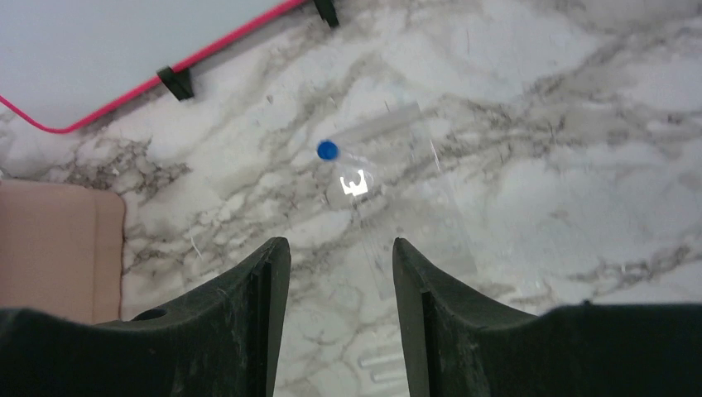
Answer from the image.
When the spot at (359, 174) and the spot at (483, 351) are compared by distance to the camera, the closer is the spot at (483, 351).
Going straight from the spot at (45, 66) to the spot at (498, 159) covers 0.395 m.
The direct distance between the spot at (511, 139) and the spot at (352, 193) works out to 0.136 m.
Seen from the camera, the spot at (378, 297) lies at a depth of 0.310 m.
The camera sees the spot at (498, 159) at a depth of 0.285 m.
